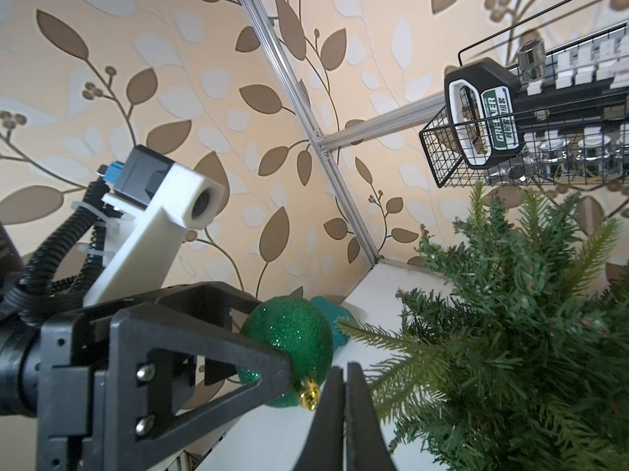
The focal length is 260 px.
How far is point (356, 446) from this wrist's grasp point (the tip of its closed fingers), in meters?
0.03

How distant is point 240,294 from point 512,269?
0.20 m

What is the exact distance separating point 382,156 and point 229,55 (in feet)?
1.52

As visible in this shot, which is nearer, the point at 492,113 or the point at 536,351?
the point at 536,351

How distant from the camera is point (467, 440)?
0.19 m

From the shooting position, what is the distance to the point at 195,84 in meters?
0.67

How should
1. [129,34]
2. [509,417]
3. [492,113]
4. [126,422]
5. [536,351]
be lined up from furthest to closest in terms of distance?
[129,34] → [492,113] → [509,417] → [536,351] → [126,422]

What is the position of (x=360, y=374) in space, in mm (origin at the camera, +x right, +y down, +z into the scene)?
(17, 45, 91)

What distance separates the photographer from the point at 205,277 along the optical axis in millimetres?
709

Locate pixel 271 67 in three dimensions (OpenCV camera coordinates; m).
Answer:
(-0.115, -0.441, 0.750)

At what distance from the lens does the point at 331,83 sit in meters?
0.67

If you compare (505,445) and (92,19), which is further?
(92,19)

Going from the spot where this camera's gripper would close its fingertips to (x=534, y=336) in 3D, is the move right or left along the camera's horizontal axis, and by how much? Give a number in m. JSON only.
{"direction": "right", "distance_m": 0.132}

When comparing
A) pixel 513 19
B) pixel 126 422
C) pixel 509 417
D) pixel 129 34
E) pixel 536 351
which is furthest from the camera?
pixel 129 34

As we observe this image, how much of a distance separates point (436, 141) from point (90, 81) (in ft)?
2.23

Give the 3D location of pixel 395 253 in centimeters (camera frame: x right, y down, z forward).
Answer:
(27.7, 5.5, 86.3)

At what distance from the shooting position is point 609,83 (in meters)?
0.20

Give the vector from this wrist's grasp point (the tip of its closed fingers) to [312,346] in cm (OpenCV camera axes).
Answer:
(-1.0, 1.4, 6.7)

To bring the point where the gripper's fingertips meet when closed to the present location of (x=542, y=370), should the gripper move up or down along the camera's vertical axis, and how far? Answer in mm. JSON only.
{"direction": "down", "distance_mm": 39}

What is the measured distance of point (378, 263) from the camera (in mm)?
911

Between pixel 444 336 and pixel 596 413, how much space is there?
9.4 centimetres

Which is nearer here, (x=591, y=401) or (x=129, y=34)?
(x=591, y=401)

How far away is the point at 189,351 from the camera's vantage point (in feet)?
0.47

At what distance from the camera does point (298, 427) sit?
585mm

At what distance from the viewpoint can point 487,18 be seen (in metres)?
0.36

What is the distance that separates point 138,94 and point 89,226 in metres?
0.57

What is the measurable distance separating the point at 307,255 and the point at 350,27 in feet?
1.86
